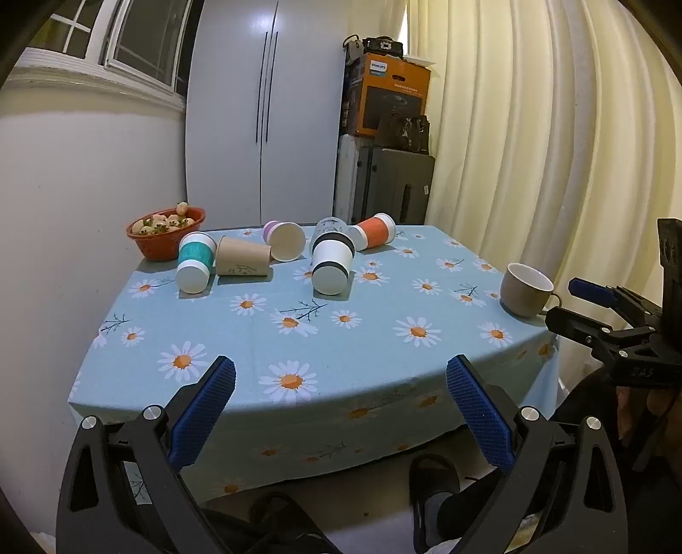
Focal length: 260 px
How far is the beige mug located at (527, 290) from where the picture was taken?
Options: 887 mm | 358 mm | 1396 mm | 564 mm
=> 358 mm
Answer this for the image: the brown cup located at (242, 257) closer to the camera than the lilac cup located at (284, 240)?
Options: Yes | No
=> Yes
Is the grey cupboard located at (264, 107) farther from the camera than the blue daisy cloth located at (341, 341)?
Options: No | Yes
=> Yes
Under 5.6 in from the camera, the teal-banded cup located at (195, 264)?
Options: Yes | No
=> No
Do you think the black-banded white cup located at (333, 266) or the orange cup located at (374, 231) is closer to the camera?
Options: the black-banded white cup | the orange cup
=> the black-banded white cup
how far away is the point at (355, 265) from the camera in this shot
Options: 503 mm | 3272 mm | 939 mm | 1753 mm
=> 503 mm
